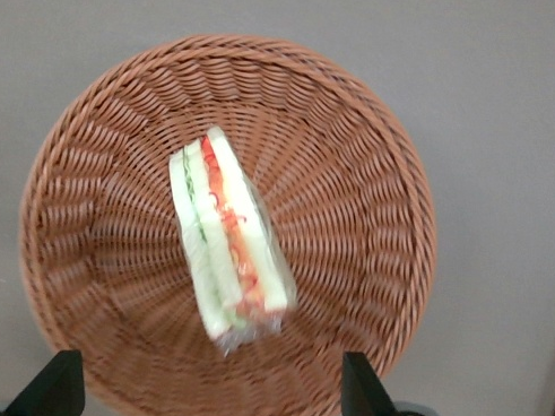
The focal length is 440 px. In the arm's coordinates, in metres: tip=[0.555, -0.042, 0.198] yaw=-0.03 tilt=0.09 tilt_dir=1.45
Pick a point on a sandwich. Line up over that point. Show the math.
Sandwich: at (228, 241)
Going straight down, the gripper lands at: (224, 305)
Gap right in the image ≈ 0.002 m
Gap up in the image ≈ 0.032 m
Image right, in the arm's axes = (cos(yaw), sin(yaw)) = (cos(-0.03), sin(-0.03)) = (1.000, -0.030)
Image up, in the arm's axes = (-sin(yaw), cos(yaw)) = (0.030, 1.000)
Move = gap right × image right + gap up × image up = 0.002 × (1.000, -0.030) + 0.032 × (0.030, 1.000) = (0.003, 0.032) m
New position = tip + move = (0.555, -0.042) + (0.003, 0.032) = (0.558, -0.010) m
Length of the move = √(0.003² + 0.032²) = 0.032 m
Lined up before the move (within 0.02 m)? 0.032 ≥ 0.02, so no
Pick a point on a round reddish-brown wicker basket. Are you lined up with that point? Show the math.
Round reddish-brown wicker basket: at (358, 167)
Going straight down, the gripper lands at: (224, 305)
Gap right in the image ≈ 0.101 m
Gap up in the image ≈ 0.077 m
Image right, in the arm's axes = (cos(yaw), sin(yaw)) = (cos(-0.03), sin(-0.03)) = (1.000, -0.030)
Image up, in the arm's axes = (-sin(yaw), cos(yaw)) = (0.030, 1.000)
Move = gap right × image right + gap up × image up = 0.101 × (1.000, -0.030) + 0.077 × (0.030, 1.000) = (0.103, 0.074) m
New position = tip + move = (0.555, -0.042) + (0.103, 0.074) = (0.658, 0.032) m
Length of the move = √(0.103² + 0.074²) = 0.127 m
Lined up (within 0.02 m)? 0.127 ≥ 0.02, so no
